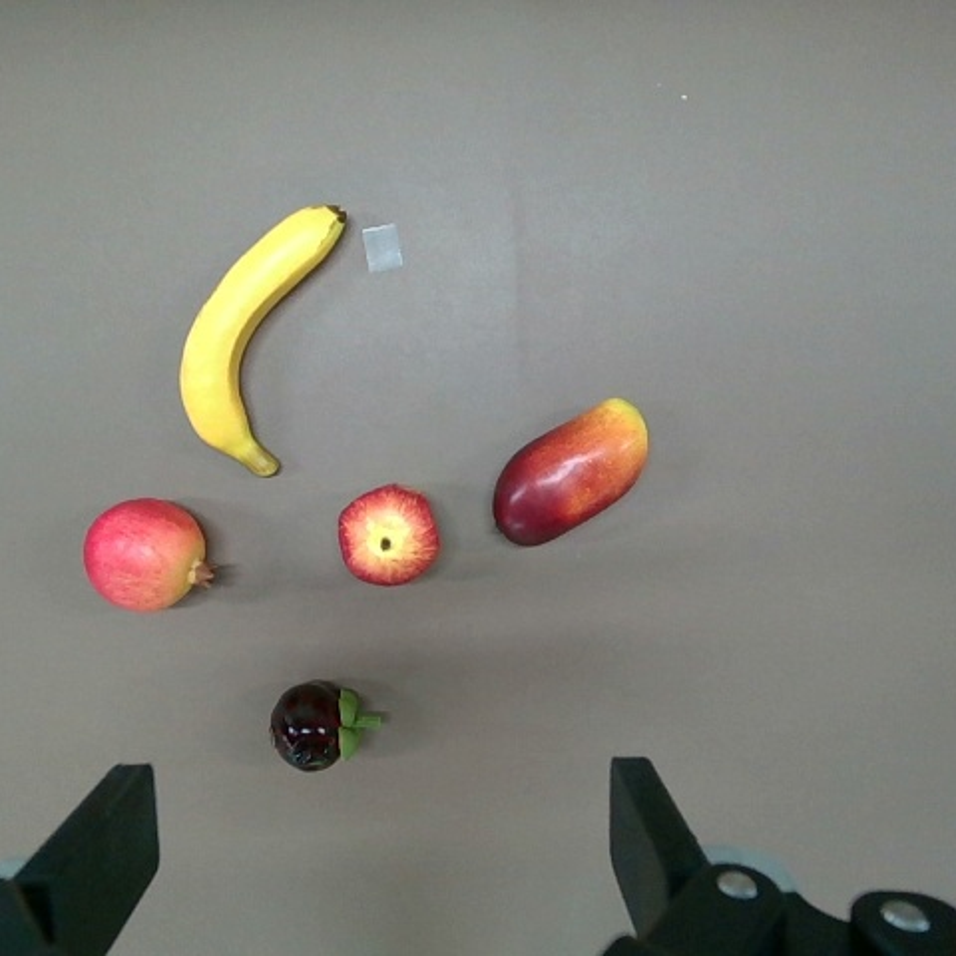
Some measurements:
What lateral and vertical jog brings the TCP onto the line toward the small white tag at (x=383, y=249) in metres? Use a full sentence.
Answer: To point right at the small white tag at (x=383, y=249), I need to shift 0.027 m left and 0.193 m up.
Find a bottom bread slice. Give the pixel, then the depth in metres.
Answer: I don't see any bottom bread slice in this image.
